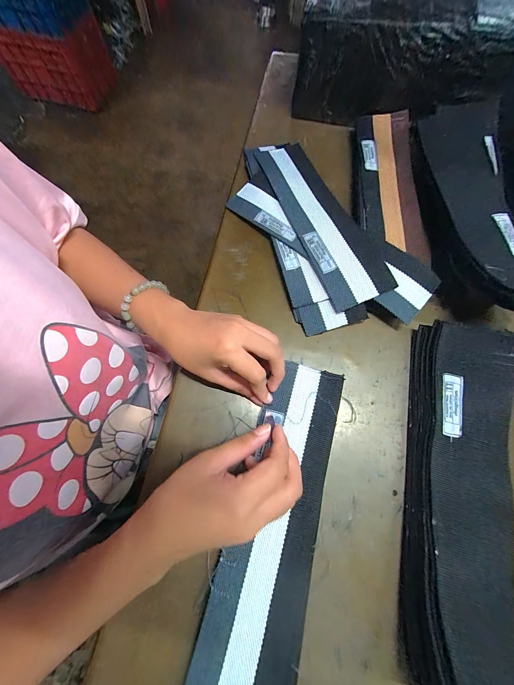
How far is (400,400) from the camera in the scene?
0.269 metres

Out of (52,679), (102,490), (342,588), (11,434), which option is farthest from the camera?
(52,679)

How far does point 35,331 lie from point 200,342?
0.115 meters

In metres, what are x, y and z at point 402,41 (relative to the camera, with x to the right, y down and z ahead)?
(0.185, -0.383, 0.314)

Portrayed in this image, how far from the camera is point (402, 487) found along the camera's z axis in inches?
9.51

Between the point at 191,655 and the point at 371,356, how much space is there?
313 millimetres

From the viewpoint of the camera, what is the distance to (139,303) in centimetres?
25.4

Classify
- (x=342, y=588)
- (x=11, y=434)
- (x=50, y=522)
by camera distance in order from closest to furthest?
(x=11, y=434), (x=50, y=522), (x=342, y=588)

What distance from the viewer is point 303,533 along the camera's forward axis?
23.2 centimetres

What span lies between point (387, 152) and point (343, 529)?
1.565 feet

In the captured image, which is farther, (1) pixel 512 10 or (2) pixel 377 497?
(1) pixel 512 10

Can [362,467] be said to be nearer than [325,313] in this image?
Yes

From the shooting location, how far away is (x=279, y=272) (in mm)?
314

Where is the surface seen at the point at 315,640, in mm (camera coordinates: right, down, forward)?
(48, 247, 205)

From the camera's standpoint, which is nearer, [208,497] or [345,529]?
[208,497]

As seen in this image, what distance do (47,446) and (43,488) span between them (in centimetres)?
3.2

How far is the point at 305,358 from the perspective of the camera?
11.17 inches

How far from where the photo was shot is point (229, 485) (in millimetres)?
175

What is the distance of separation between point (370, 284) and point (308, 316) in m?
0.077

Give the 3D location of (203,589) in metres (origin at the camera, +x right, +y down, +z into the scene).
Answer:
(-0.047, 0.216, 0.215)

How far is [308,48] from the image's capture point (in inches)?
15.18

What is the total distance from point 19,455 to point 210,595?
0.615 feet

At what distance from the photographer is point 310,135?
417mm
